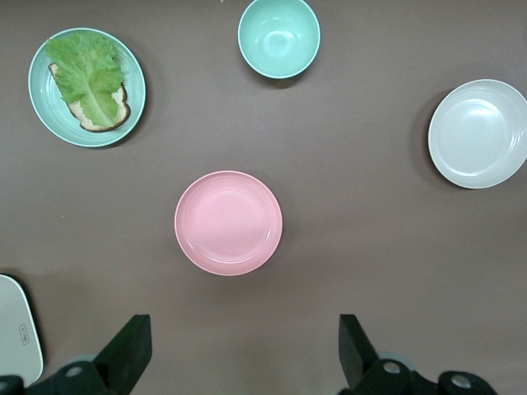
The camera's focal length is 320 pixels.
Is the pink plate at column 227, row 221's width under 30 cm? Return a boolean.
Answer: true
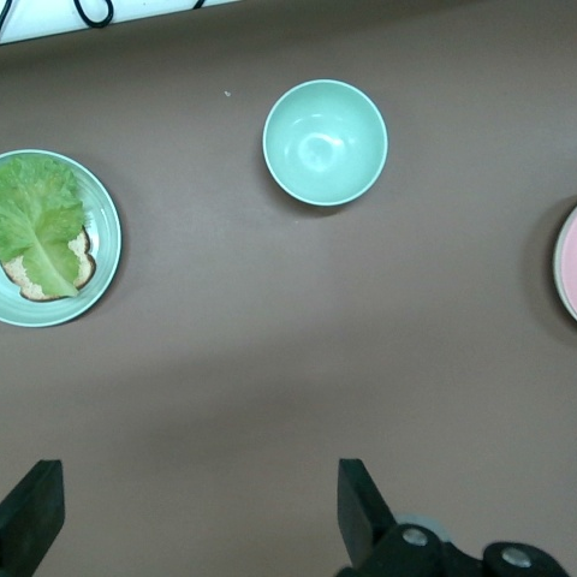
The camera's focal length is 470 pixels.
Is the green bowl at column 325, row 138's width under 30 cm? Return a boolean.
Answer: true
